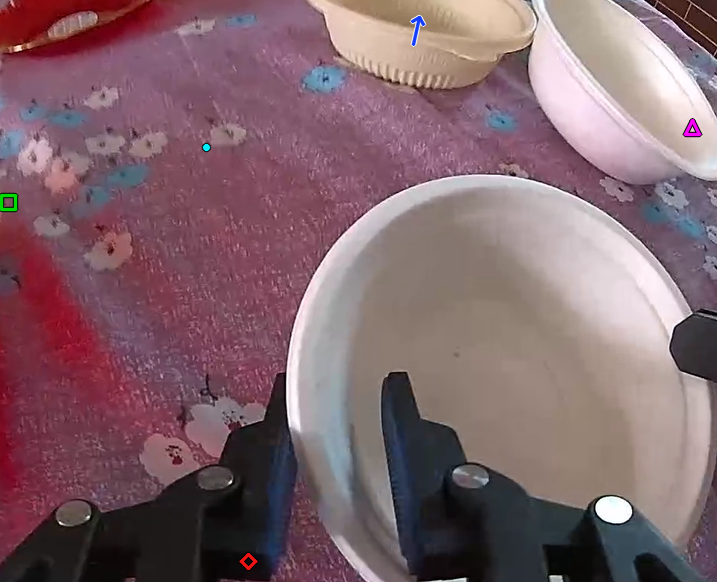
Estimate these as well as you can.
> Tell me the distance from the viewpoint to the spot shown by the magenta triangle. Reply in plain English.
I'd say 23.2cm.
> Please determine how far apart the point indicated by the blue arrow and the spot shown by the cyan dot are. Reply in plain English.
They're about 19.9cm apart.
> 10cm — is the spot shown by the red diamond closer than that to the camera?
Yes.
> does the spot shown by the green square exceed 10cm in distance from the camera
Yes.
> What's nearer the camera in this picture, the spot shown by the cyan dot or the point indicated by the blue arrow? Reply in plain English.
Pretty sure it's the spot shown by the cyan dot.
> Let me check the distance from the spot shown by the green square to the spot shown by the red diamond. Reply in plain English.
Straight line: 20.5cm.
